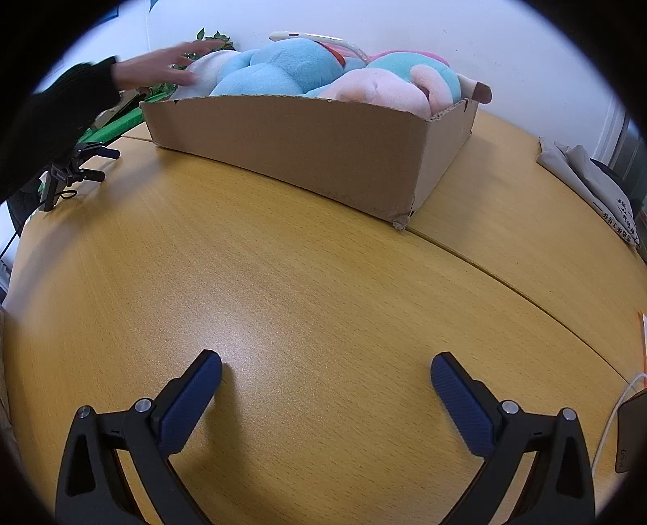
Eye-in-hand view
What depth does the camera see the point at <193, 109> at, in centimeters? 18.8
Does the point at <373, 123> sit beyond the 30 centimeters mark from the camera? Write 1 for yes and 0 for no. 0
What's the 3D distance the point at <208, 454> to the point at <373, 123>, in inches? 7.6
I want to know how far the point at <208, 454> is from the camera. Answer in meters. 0.087
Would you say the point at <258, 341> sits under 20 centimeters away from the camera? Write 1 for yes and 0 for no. 1
